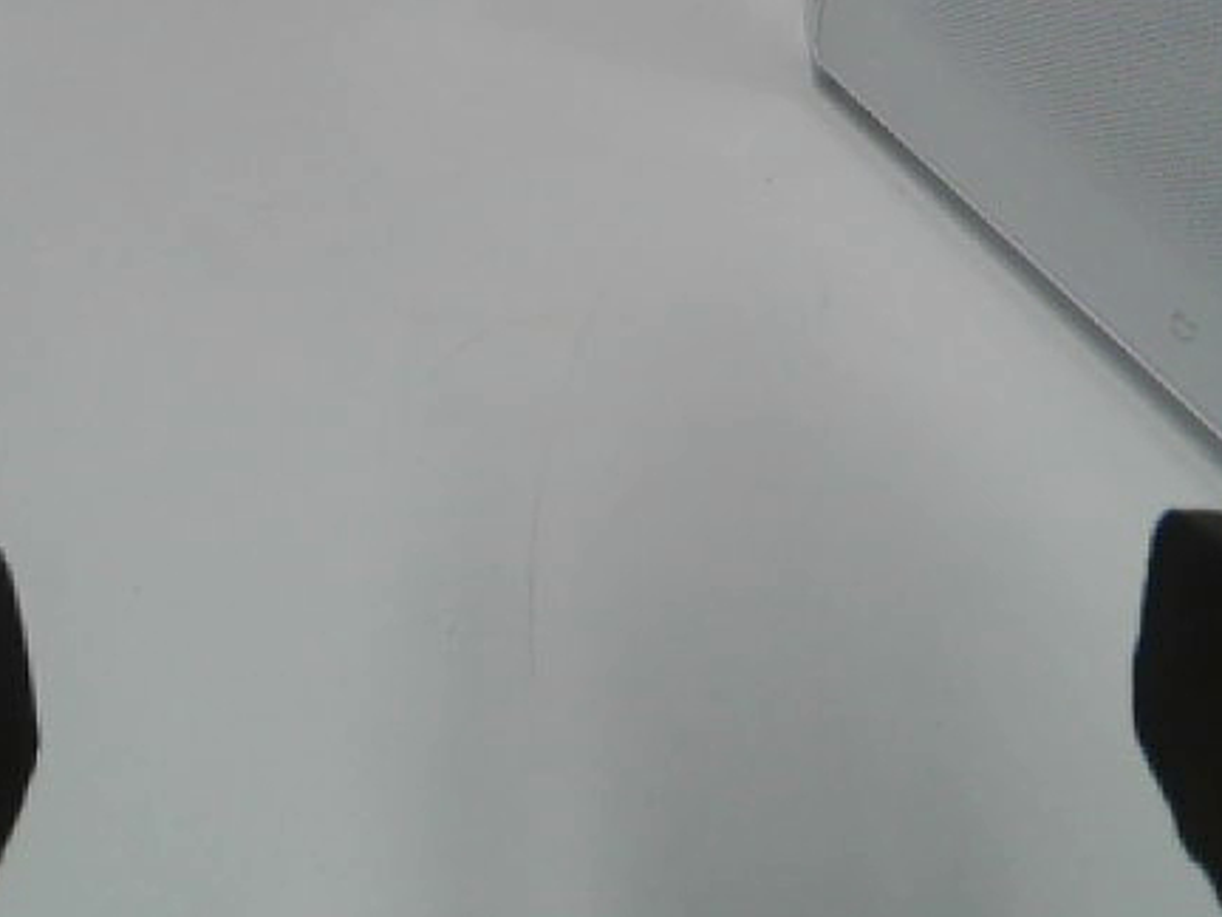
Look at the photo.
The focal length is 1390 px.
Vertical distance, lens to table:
363 millimeters
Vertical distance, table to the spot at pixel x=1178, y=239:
62 millimeters
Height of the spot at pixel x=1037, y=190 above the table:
39 millimeters
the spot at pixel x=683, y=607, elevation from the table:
0 millimeters
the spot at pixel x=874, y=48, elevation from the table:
37 millimeters
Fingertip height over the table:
253 millimeters
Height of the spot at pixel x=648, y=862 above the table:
0 millimeters
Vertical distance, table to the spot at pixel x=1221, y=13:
134 millimeters
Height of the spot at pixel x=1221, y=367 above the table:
33 millimeters
